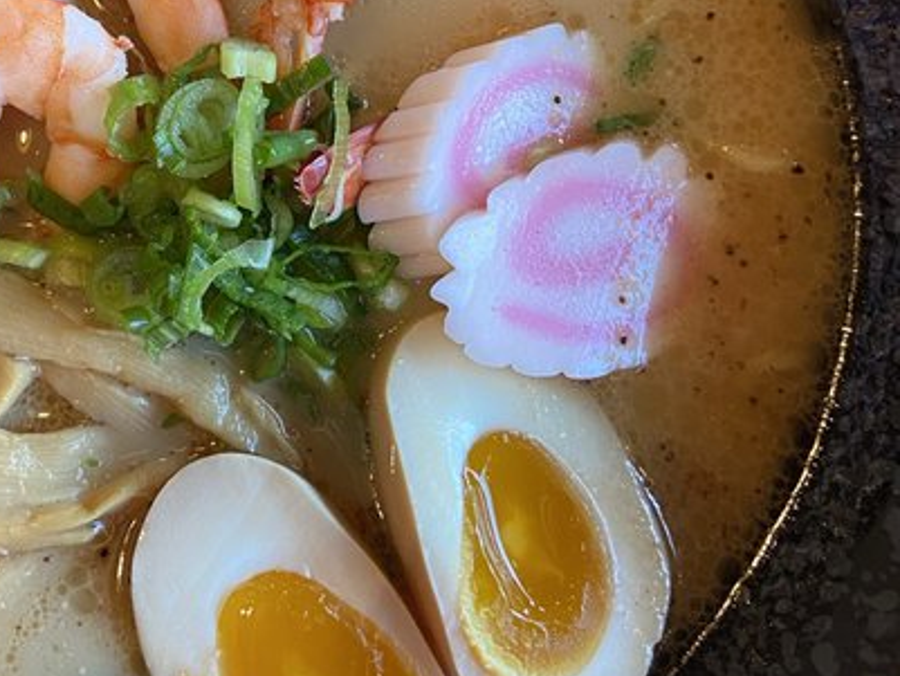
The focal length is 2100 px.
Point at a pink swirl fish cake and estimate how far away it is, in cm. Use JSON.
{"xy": [568, 263], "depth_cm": 26.9}
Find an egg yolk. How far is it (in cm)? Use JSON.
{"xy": [528, 562], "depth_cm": 26.8}
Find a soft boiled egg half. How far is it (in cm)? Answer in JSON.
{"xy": [517, 535], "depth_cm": 26.8}
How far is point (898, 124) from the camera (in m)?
0.270
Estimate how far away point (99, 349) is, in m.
0.268
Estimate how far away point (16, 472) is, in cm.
26.6
